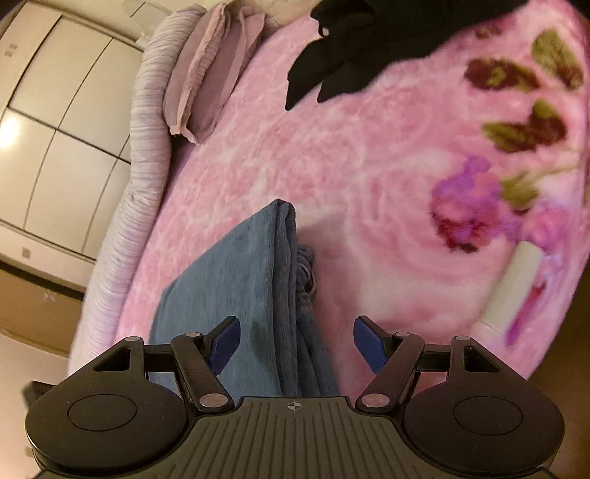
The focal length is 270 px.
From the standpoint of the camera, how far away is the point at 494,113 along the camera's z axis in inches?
4.86

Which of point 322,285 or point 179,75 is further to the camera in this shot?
point 179,75

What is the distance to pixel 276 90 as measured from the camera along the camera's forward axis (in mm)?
421

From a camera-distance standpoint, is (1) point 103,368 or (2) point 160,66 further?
(2) point 160,66

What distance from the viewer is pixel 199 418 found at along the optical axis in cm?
5.3

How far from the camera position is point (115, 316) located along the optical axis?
2.520 feet

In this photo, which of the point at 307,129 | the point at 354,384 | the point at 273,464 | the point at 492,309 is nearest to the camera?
the point at 273,464

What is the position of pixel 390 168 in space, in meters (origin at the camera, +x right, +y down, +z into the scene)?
(0.069, -0.065, 0.184)

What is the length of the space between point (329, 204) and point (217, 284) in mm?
108

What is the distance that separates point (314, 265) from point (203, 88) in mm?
640

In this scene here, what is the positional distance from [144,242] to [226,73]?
53.3 centimetres

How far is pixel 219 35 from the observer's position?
1.777 feet

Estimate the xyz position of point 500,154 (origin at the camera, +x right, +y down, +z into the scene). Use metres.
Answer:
(0.119, -0.061, 0.120)

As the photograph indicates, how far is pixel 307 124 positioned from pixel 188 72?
496 mm

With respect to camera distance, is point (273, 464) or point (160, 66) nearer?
point (273, 464)

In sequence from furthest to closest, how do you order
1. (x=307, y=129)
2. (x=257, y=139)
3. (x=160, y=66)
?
(x=160, y=66), (x=257, y=139), (x=307, y=129)

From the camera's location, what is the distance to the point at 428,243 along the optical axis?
0.148 metres

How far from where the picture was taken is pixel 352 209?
7.90 inches

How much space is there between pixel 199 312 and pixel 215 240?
7.84 inches

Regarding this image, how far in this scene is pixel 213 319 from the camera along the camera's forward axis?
0.188 m

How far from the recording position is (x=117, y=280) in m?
0.736

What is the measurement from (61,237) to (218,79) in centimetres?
189.5

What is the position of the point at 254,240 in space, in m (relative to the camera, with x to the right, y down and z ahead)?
(-0.025, -0.012, 0.177)
